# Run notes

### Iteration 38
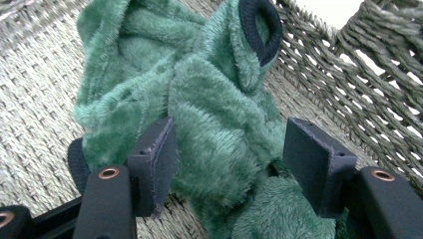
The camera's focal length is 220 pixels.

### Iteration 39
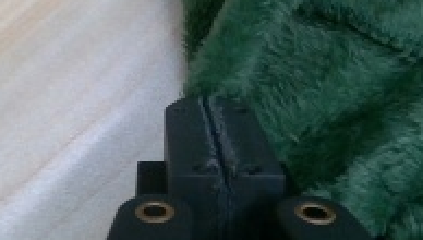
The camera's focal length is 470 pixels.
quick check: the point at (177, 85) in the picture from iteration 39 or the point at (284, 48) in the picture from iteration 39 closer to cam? The point at (284, 48) in the picture from iteration 39
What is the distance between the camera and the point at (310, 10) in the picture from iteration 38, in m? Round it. Approximately 0.12 m
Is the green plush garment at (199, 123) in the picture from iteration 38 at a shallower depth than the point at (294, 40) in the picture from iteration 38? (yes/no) Yes
